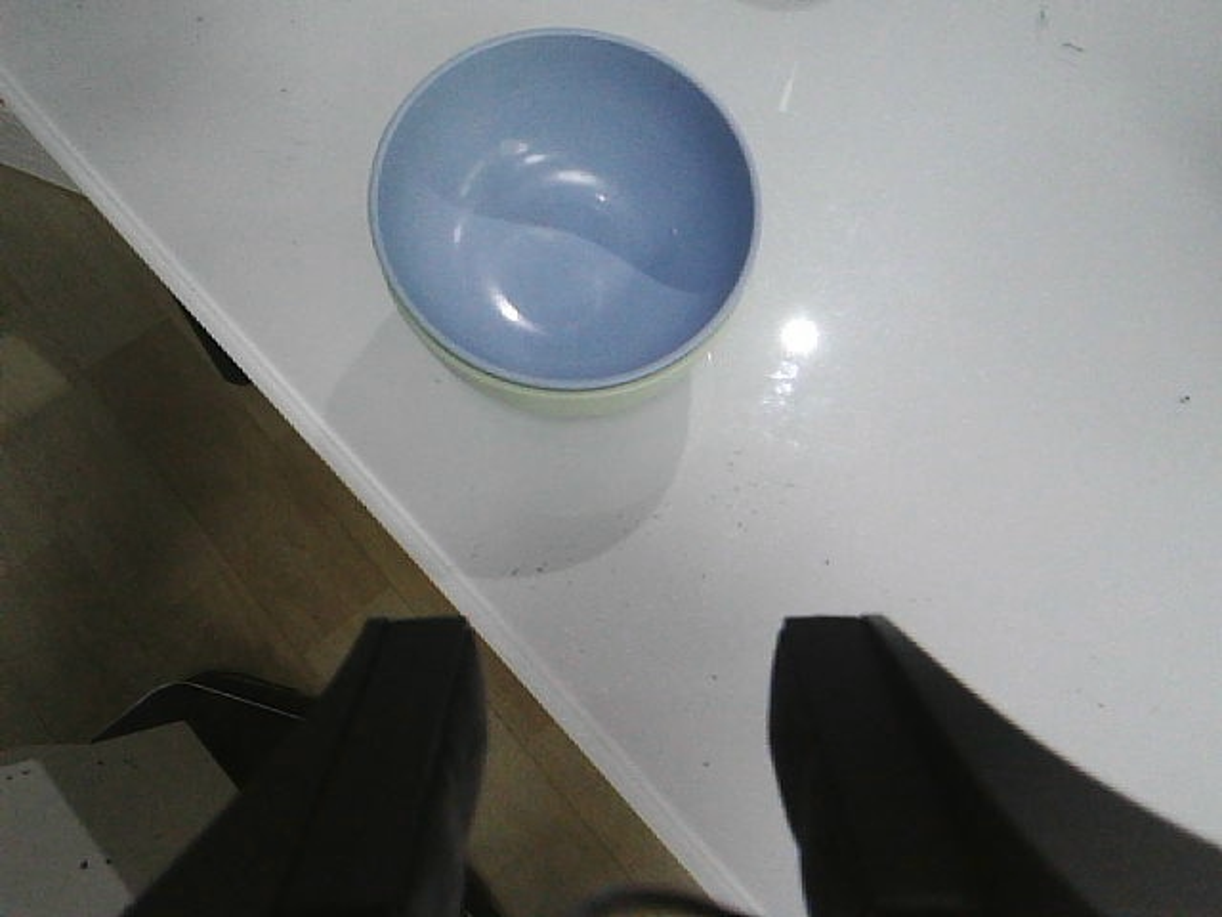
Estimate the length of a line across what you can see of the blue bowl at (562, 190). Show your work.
Actual span ~ 13.3 cm
Edge pixels: (371, 211), (755, 211)
Apparent span = 755 - 371 = 384 px
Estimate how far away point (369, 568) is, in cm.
112.0
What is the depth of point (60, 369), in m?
1.207
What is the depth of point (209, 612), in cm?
109.1
